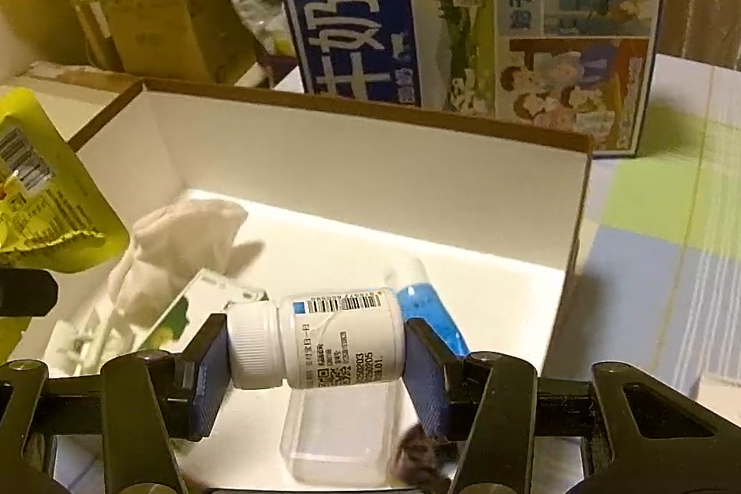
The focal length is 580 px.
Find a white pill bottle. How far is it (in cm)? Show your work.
Position in the image: (328, 339)
Endpoints: (312, 294), (320, 386)
Apparent size = √((320 - 312)² + (386 - 294)²) = 92 px
Actual size ≈ 2.2 cm
Depth = focal length · actual size / apparent size = 580 · 2.2 / 92 = 13.9 cm
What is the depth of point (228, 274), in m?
0.433
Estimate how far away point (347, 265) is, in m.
0.419
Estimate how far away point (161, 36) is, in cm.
122.8
